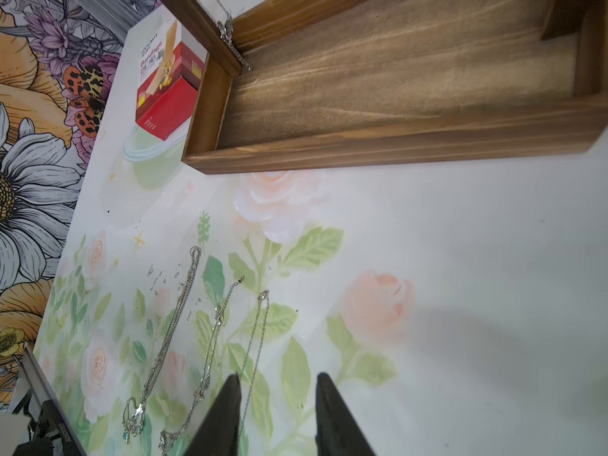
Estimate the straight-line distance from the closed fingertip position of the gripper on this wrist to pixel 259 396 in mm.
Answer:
137

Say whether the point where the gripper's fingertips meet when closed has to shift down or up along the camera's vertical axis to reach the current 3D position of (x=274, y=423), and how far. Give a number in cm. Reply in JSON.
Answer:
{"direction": "down", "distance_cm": 8.8}

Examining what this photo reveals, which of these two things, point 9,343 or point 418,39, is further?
point 9,343

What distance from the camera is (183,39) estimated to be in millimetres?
323

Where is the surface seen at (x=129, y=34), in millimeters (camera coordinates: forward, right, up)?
(561, -403, 414)

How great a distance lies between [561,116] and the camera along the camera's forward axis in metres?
0.128

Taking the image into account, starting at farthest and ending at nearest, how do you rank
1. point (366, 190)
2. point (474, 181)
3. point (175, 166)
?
point (175, 166) > point (366, 190) > point (474, 181)

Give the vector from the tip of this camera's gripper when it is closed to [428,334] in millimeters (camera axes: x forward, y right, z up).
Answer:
(69, 84, -6)

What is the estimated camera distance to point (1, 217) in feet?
1.479

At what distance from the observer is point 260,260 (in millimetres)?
235

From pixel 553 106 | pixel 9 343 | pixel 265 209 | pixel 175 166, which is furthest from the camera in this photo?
pixel 9 343

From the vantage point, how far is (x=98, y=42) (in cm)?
56.9

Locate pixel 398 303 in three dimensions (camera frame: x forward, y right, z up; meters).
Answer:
(0.173, 0.061, -0.046)

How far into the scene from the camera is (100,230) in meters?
0.425

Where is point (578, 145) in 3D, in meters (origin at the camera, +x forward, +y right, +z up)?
(0.143, 0.134, 0.038)

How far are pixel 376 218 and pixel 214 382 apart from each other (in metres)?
0.199

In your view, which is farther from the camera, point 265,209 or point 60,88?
point 60,88

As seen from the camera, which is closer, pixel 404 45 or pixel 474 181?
pixel 474 181

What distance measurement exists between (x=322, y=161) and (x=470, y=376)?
161 millimetres

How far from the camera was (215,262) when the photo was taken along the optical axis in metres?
0.264

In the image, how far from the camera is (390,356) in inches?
6.60

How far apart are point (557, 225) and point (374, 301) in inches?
3.96

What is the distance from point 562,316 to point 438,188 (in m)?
0.085

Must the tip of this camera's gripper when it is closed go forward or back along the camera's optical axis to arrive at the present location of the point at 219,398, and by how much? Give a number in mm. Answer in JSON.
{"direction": "back", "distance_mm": 19}

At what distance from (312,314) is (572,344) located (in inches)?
5.40

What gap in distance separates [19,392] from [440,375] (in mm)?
780

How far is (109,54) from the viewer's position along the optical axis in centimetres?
58.8
